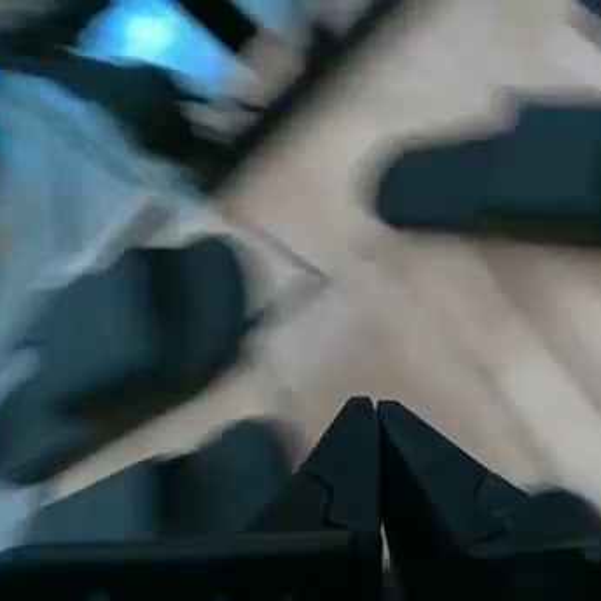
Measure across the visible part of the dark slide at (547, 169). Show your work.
Actual size: about 8.4 cm
Edge pixels: (543, 241), (552, 105)
Size in the image = sqrt((552 - 543)^2 + (241 - 105)^2) = 136 px
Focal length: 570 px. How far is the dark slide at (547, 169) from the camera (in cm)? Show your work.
Distance = focal length * actual size / size in the image = 570 * 8.4 / 136 = 35.2 cm
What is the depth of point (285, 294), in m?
0.523
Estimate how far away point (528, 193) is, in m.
0.347
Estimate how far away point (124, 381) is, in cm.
32.2
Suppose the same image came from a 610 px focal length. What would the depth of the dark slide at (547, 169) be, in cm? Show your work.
Distance = focal length * actual size / size in the image = 610 * 8.4 / 136 = 37.7 cm
